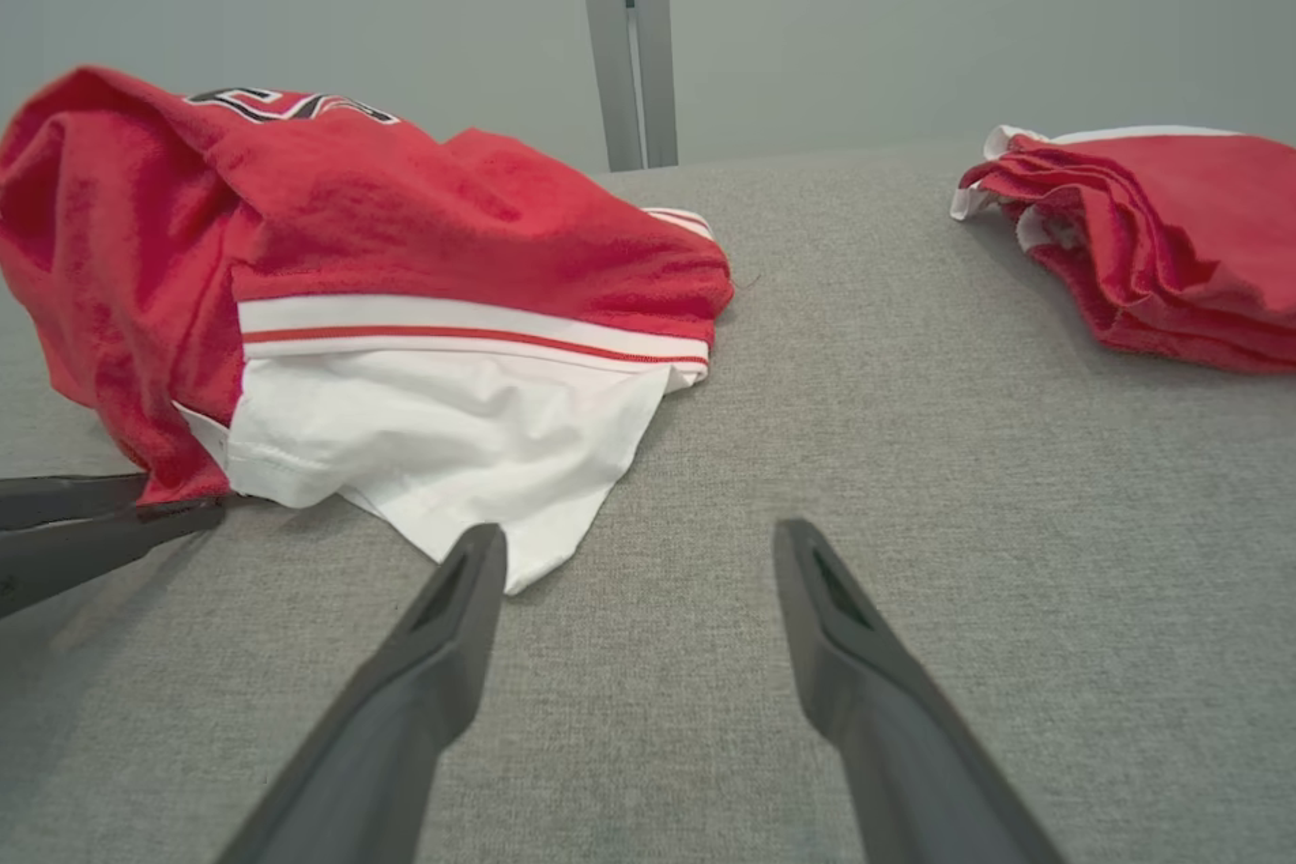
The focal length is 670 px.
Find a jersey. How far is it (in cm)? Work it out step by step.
Position in the image: (358, 231)
Edge pixels: (292, 507), (388, 113)
Size in the image = √((388 − 292)² + (507 − 113)²) = 406 px
True size ≈ 14.0 cm
Depth = focal length × true size / size in the image = 670 × 14.0 / 406 = 23.1 cm
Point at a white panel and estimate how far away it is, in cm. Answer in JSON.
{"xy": [440, 436], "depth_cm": 22.9}
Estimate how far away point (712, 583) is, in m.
0.199
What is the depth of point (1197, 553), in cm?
18.7
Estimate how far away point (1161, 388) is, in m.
0.227
